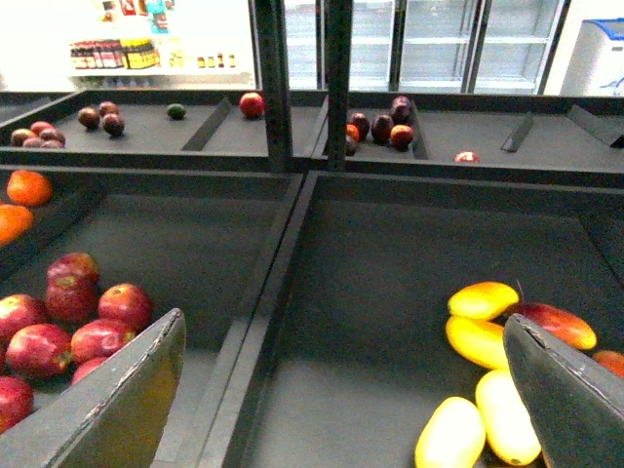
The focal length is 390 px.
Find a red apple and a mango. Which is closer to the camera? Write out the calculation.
Red apple: pixel (40, 348), depth ≈ 52.4 cm
Mango: pixel (482, 301), depth ≈ 58.3 cm
Depths: 52.4 < 58.3
Closer to the camera: red apple
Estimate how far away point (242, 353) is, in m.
0.50
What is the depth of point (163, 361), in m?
0.09
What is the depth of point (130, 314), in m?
0.60
